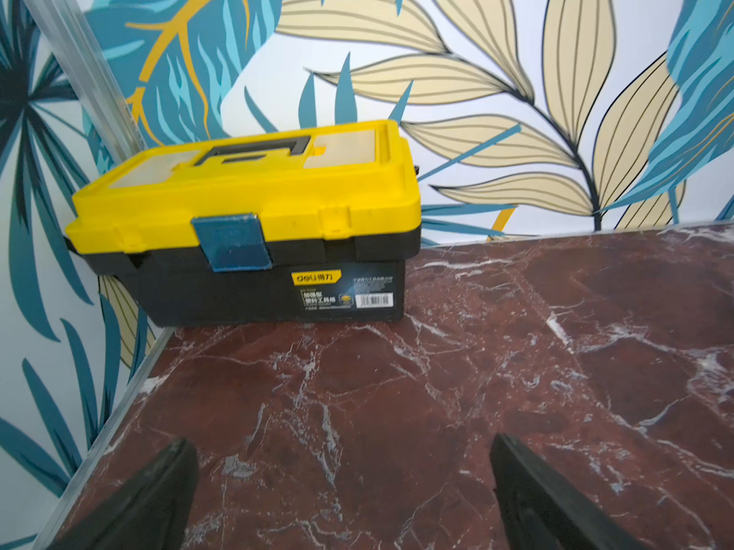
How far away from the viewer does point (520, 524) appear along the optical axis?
0.085 meters

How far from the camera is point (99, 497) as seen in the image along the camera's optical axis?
0.827 ft

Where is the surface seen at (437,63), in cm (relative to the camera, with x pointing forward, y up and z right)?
(37.2, 23.4, 8.2)

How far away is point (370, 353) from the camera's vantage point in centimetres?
34.5

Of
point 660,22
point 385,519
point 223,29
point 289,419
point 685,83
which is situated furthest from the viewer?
point 685,83

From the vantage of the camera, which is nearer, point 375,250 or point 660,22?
point 375,250

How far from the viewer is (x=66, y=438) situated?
0.999 ft

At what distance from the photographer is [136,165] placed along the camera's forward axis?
34.2 cm

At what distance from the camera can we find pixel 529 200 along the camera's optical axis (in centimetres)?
47.8

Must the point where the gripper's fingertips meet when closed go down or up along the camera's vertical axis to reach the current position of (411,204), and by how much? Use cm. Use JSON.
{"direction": "up", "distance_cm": 10.6}

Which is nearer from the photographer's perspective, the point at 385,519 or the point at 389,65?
the point at 385,519

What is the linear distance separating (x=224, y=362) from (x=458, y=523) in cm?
27.0

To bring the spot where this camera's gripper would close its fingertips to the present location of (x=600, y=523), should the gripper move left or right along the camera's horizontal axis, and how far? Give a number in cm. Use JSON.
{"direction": "right", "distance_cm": 5.4}

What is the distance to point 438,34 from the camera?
0.355 metres

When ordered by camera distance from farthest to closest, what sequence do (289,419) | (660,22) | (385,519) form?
(660,22), (289,419), (385,519)

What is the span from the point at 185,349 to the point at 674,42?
65.8 cm

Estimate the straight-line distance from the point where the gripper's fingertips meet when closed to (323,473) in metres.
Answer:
0.198

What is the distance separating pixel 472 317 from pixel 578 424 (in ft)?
0.432

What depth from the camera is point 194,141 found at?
0.410 metres

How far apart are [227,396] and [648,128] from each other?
60.1cm

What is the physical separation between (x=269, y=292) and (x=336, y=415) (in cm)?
14.4

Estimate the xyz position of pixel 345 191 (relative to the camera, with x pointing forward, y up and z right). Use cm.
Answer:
(27.0, 6.9, -2.0)

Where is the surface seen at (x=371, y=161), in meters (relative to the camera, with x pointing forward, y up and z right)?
(0.279, 0.096, 0.003)

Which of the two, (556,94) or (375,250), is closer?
(375,250)

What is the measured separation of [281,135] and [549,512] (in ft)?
1.289

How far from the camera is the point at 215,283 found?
0.335m

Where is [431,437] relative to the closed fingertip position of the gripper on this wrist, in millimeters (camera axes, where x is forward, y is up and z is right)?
(181, -83, 63)
